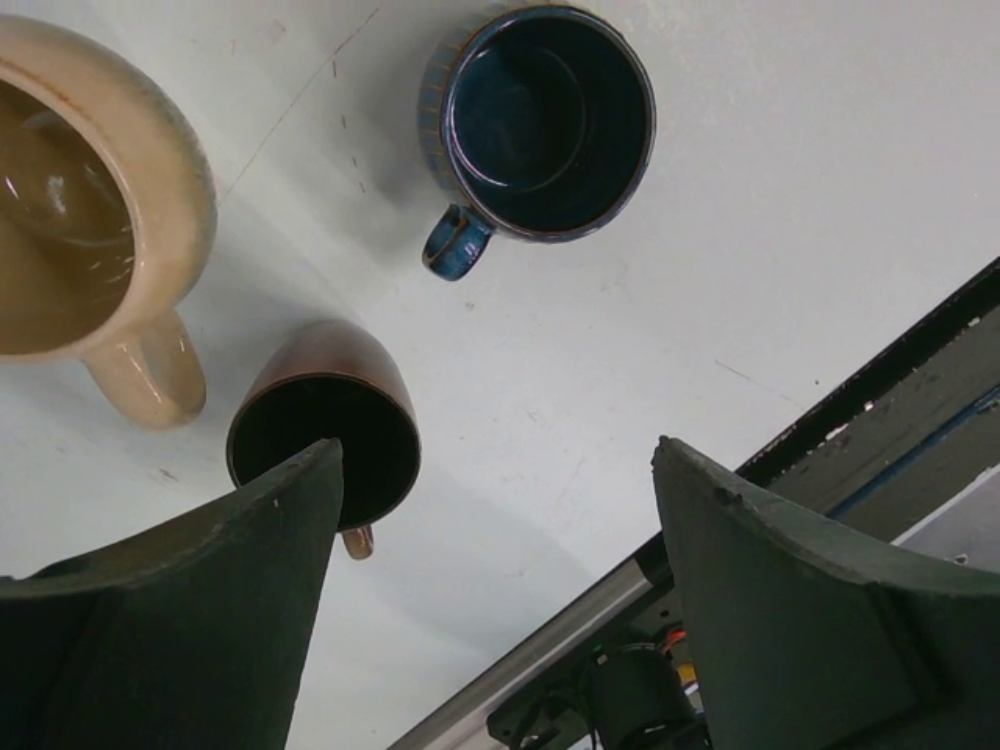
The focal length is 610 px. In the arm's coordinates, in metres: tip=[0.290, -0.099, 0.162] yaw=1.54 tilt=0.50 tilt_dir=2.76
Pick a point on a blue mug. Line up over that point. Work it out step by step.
Blue mug: at (536, 121)
Going straight down, the gripper lands at: (441, 289)
Offset right in the image ≈ 0.044 m
Offset up in the image ≈ 0.072 m
Image right, in the arm's axes = (cos(yaw), sin(yaw)) = (cos(1.54), sin(1.54)) = (0.031, 1.000)
Image up, in the arm's axes = (-sin(yaw), cos(yaw)) = (-1.000, 0.031)
Move = offset right × image right + offset up × image up = 0.044 × (0.031, 1.000) + 0.072 × (-1.000, 0.031) = (-0.071, 0.046) m
New position = tip + move = (0.290, -0.099) + (-0.071, 0.046) = (0.219, -0.053) m
Length of the move = √((-0.071)² + 0.046²) = 0.085 m
Already lined up (within 0.02 m)? 0.085 ≥ 0.02, so no
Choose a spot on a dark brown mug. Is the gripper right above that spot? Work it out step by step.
Dark brown mug: at (300, 413)
Going straight down, the gripper lands at: (441, 289)
Offset right in the image ≈ -0.067 m
Offset up in the image ≈ -0.044 m
Image right, in the arm's axes = (cos(yaw), sin(yaw)) = (cos(1.54), sin(1.54)) = (0.031, 1.000)
Image up, in the arm's axes = (-sin(yaw), cos(yaw)) = (-1.000, 0.031)
Move = offset right × image right + offset up × image up = -0.067 × (0.031, 1.000) + (-0.044) × (-1.000, 0.031) = (0.042, -0.068) m
New position = tip + move = (0.290, -0.099) + (0.042, -0.068) = (0.332, -0.167) m
Length of the move = √(0.042² + (-0.068)²) = 0.080 m
Lined up (within 0.02 m)? 0.080 ≥ 0.02, so no
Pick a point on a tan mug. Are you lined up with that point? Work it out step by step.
Tan mug: at (136, 217)
Going straight down, the gripper lands at: (441, 289)
Offset right in the image ≈ -0.091 m
Offset up in the image ≈ 0.050 m
Image right, in the arm's axes = (cos(yaw), sin(yaw)) = (cos(1.54), sin(1.54)) = (0.031, 1.000)
Image up, in the arm's axes = (-sin(yaw), cos(yaw)) = (-1.000, 0.031)
Move = offset right × image right + offset up × image up = -0.091 × (0.031, 1.000) + 0.050 × (-1.000, 0.031) = (-0.053, -0.089) m
New position = tip + move = (0.290, -0.099) + (-0.053, -0.089) = (0.237, -0.188) m
Length of the move = √((-0.053)² + (-0.089)²) = 0.104 m
Lined up (within 0.02 m)? 0.104 ≥ 0.02, so no
